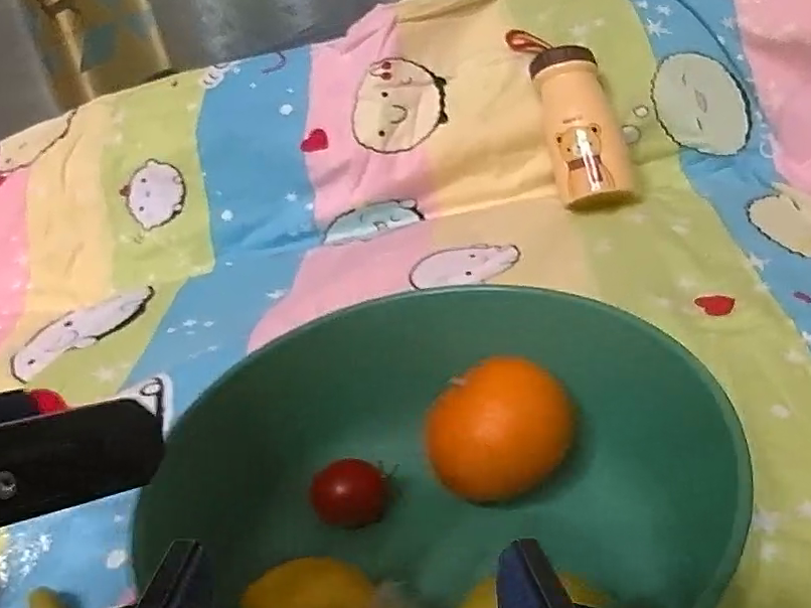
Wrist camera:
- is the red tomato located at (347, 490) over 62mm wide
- No.
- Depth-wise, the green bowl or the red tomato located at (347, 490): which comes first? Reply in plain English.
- Closer: the green bowl
